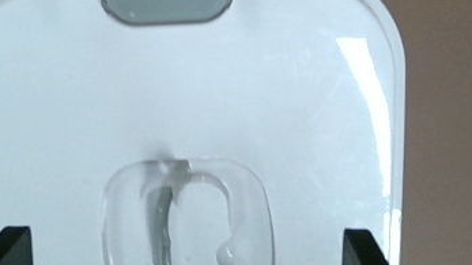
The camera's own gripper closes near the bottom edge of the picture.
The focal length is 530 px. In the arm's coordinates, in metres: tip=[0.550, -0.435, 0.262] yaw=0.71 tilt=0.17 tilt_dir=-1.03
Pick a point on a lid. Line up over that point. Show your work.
Lid: at (184, 116)
Going straight down, the gripper lands at: (206, 121)
Error right in the image ~ -0.012 m
Error up in the image ~ 0.003 m
Image right, in the arm's axes = (cos(yaw), sin(yaw)) = (cos(0.71), sin(0.71)) = (0.758, 0.652)
Image up, in the arm's axes = (-sin(yaw), cos(yaw)) = (-0.652, 0.758)
Move = error right * image right + error up * image up = -0.012 * (0.758, 0.652) + 0.003 * (-0.652, 0.758) = (-0.011, -0.006) m
Goal = tip + move = (0.550, -0.435) + (-0.011, -0.006) = (0.539, -0.441) m
Distance to move = sqrt((-0.011)**2 + (-0.006)**2) = 0.013 m
Lined up already (within 0.02 m)? 0.013 < 0.02, so yes
